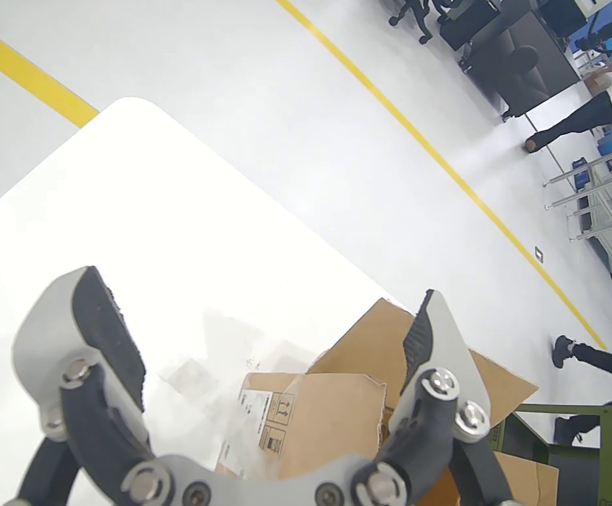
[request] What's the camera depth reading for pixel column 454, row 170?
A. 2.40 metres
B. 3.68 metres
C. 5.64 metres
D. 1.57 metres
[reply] A. 2.40 metres
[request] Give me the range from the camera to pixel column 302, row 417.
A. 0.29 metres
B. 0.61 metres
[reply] A. 0.29 metres
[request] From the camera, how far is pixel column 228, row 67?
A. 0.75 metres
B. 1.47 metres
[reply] B. 1.47 metres
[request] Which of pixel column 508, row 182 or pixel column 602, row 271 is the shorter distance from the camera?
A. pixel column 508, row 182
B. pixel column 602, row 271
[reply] A. pixel column 508, row 182
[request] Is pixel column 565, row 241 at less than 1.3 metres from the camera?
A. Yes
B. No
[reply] B. No
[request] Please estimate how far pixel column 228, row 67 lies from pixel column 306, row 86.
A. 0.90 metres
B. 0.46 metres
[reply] B. 0.46 metres
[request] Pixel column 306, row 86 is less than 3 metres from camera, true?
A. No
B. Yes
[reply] B. Yes
